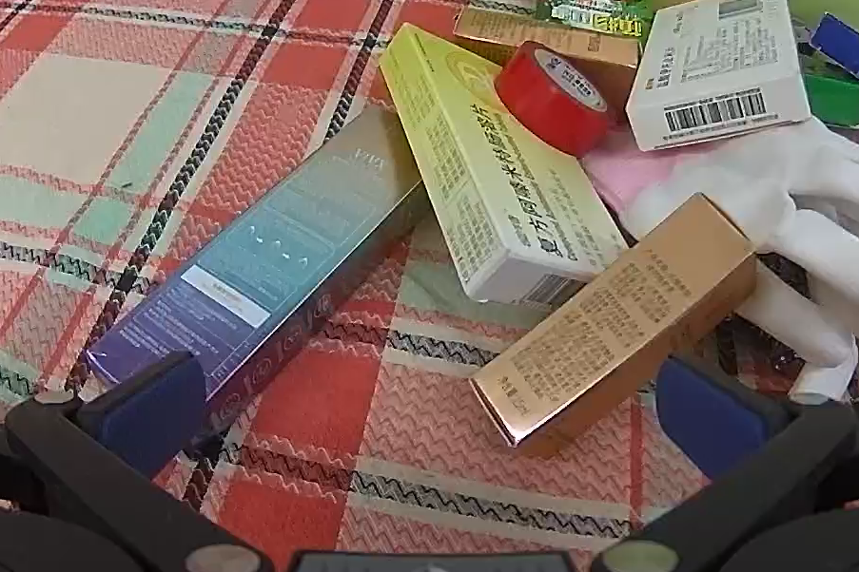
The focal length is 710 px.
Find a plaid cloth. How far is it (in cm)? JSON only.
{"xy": [136, 75], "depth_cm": 30.9}
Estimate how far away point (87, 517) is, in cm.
6.8
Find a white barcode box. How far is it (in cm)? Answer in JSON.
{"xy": [716, 70], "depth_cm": 24.2}
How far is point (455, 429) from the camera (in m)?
0.196
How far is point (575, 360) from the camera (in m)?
0.174
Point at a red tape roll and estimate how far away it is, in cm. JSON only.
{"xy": [559, 99], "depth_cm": 25.1}
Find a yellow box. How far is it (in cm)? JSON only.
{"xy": [497, 170], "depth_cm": 21.5}
